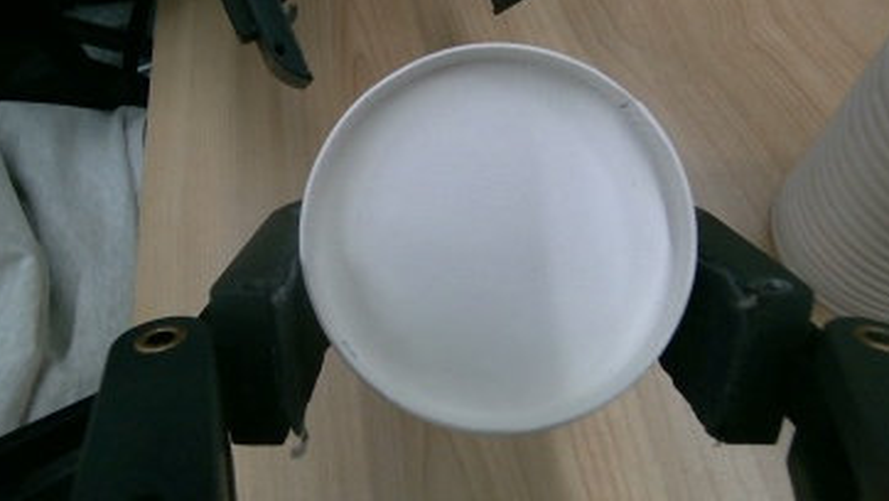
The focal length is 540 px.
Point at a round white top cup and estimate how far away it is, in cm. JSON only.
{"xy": [497, 212], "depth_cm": 8.0}
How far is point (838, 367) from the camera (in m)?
0.060
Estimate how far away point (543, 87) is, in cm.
8.1
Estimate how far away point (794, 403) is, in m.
0.069
